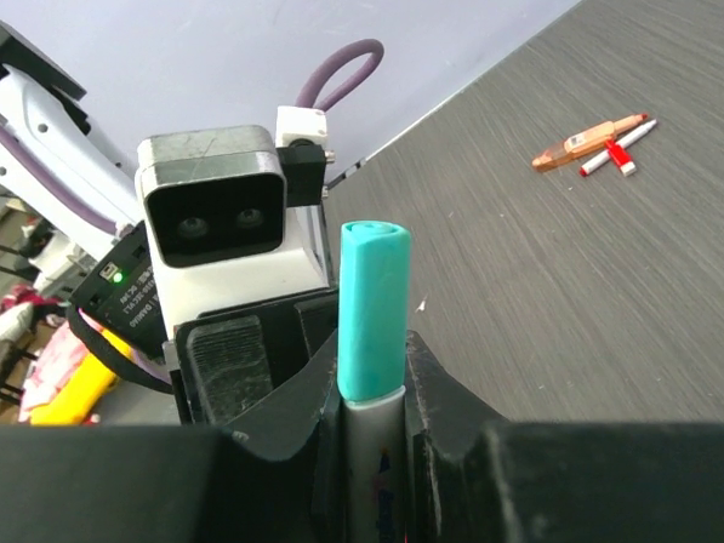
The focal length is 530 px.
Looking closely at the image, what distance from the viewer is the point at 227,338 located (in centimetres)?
16.6

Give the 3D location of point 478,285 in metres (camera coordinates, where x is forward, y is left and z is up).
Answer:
(0.510, -0.115, -0.014)

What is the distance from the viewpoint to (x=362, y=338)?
91 mm

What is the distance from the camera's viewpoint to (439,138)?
27.70 inches

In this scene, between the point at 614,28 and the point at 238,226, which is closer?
the point at 238,226

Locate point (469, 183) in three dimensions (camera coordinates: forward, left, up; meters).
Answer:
(0.609, -0.127, 0.102)

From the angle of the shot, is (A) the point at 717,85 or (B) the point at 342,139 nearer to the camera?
(A) the point at 717,85

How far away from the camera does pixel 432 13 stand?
741 mm

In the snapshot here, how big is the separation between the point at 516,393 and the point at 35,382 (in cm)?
85.3

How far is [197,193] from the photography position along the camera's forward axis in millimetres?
163

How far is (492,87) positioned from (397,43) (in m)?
0.166

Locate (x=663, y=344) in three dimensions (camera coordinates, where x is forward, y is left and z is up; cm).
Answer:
(36.6, -21.8, -5.3)

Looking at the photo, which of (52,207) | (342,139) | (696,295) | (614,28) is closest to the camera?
(52,207)

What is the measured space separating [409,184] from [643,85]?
29.0 cm

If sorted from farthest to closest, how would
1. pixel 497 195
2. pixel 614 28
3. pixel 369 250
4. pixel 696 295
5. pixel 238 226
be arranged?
1. pixel 614 28
2. pixel 497 195
3. pixel 696 295
4. pixel 238 226
5. pixel 369 250

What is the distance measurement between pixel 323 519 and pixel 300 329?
107 millimetres

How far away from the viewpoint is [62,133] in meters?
0.313

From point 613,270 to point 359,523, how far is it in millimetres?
395

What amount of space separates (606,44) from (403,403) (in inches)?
25.35

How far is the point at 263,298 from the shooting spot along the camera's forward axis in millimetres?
187

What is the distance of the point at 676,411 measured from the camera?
33.7cm

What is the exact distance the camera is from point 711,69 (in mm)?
481

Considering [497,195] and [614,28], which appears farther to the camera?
[614,28]
